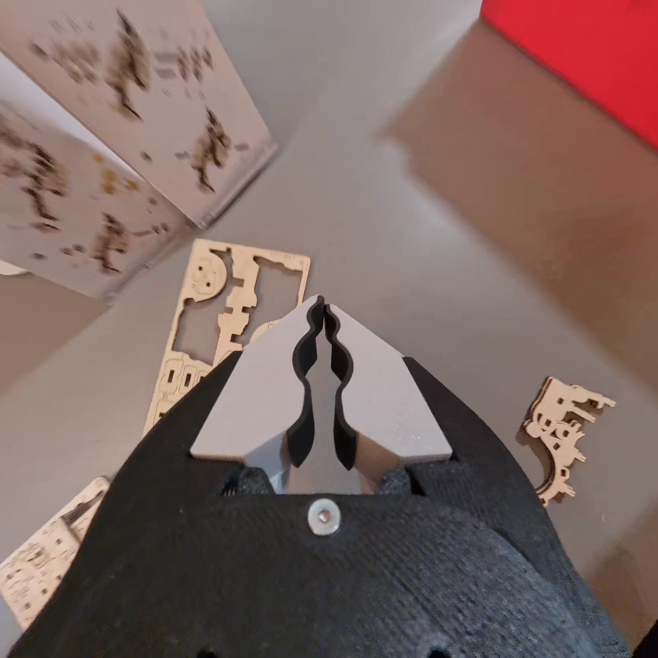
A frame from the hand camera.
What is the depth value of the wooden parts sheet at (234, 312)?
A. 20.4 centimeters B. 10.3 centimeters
A. 20.4 centimeters
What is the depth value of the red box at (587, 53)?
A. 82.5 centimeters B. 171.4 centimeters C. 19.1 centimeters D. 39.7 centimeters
C. 19.1 centimeters
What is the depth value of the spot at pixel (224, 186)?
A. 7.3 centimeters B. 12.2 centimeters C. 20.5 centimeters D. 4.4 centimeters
C. 20.5 centimeters
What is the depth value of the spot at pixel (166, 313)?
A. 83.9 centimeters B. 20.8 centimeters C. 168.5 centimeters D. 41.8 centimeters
B. 20.8 centimeters
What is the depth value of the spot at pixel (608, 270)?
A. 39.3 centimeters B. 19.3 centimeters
B. 19.3 centimeters
